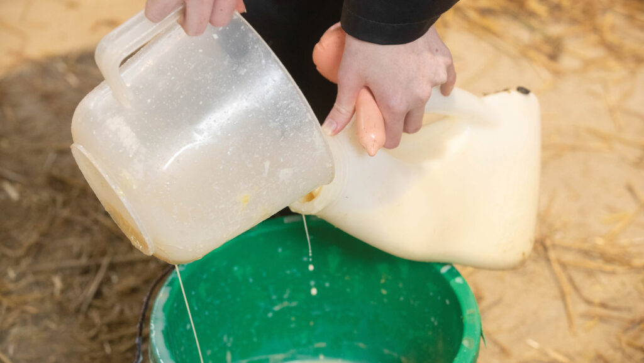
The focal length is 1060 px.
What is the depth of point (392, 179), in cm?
113.0
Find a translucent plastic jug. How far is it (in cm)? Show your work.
Pixel: (195, 136)
Edge pixels: (83, 100), (330, 179)
Size in pixels = √((330 − 83)² + (179 − 100)²) = 259 px
True size ≈ 23.6 cm
Distance = focal length × true size / size in pixels = 1060 × 23.6 / 259 = 96.6 cm
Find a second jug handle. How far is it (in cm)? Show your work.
Pixel: (127, 47)
Edge pixels: (105, 80), (182, 5)
Size in pixels = √((182 − 105)² + (80 − 5)²) = 107 px
True size ≈ 9.4 cm
Distance = focal length × true size / size in pixels = 1060 × 9.4 / 107 = 93.1 cm
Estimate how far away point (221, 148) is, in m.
0.951
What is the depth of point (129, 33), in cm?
92.7
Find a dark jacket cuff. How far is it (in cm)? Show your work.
Pixel: (383, 29)
Edge pixels: (341, 24), (426, 31)
Size in pixels = √((426 − 341)² + (31 − 24)²) = 85 px
True size ≈ 8.1 cm
Distance = focal length × true size / size in pixels = 1060 × 8.1 / 85 = 101.0 cm
